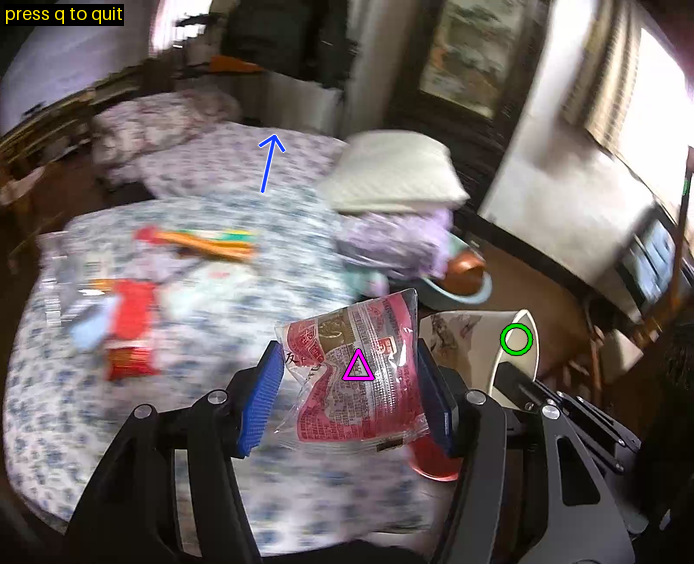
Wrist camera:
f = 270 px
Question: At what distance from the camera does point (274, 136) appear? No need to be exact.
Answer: About 1133mm.

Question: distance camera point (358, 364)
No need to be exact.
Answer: About 107mm.

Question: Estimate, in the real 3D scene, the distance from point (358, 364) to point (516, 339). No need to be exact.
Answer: About 101mm.

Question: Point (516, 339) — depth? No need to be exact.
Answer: About 135mm.

